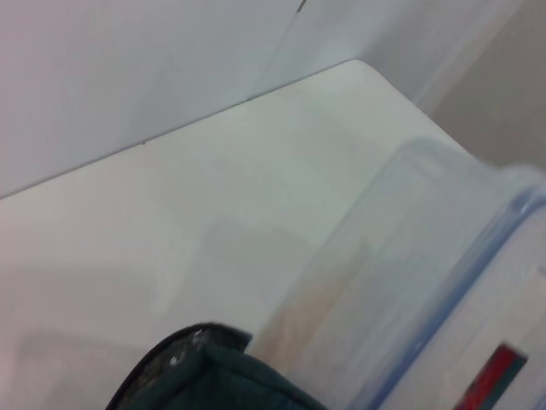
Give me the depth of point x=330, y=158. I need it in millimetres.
636 millimetres

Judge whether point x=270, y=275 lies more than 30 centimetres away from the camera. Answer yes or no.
yes

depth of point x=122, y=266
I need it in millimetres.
440 millimetres

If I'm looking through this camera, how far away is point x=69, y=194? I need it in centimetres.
45.8 centimetres

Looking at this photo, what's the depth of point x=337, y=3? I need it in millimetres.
615 millimetres

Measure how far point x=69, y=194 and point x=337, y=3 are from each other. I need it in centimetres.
31.9 centimetres

